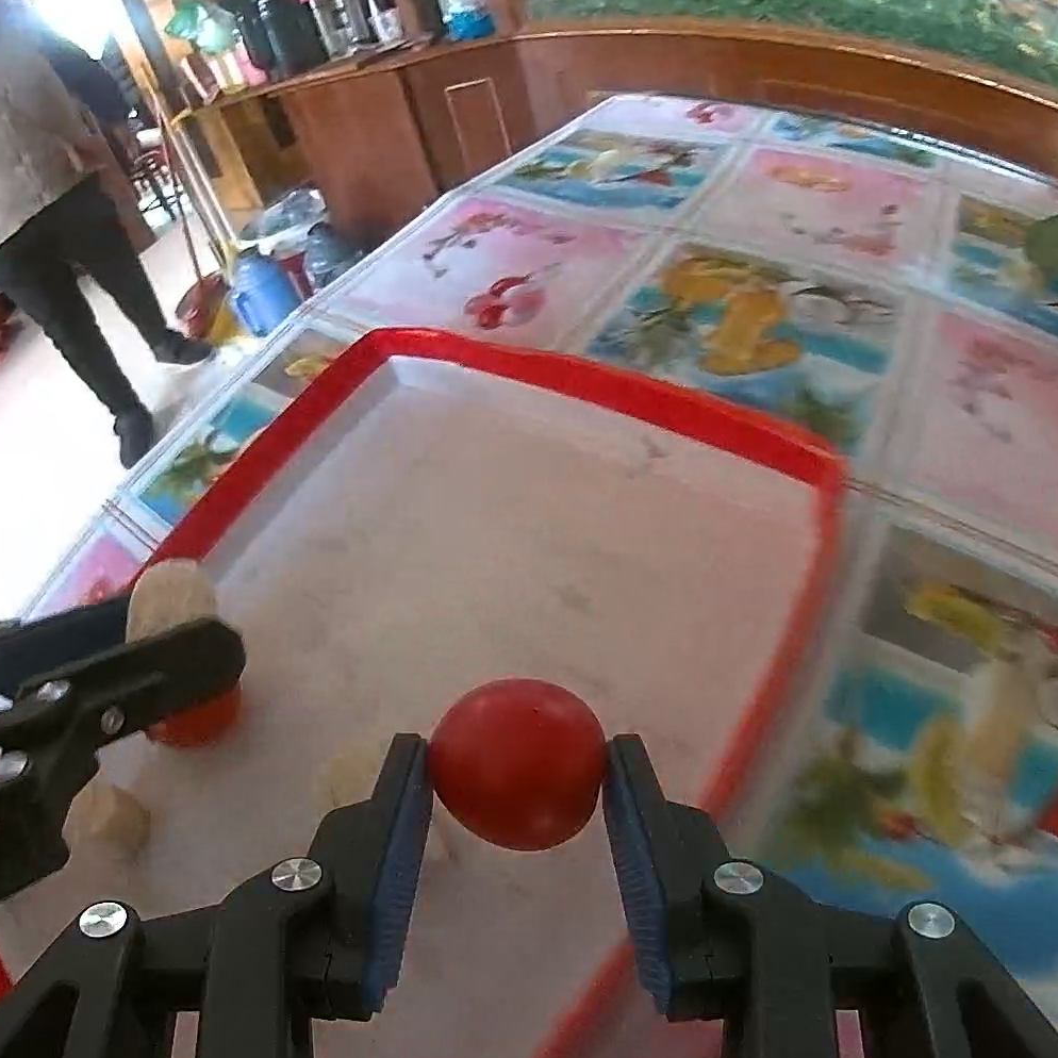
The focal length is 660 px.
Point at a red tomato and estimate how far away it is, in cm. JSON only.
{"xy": [517, 758], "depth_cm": 10.6}
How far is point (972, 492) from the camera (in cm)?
19.1
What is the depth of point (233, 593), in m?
0.233
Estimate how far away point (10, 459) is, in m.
1.926
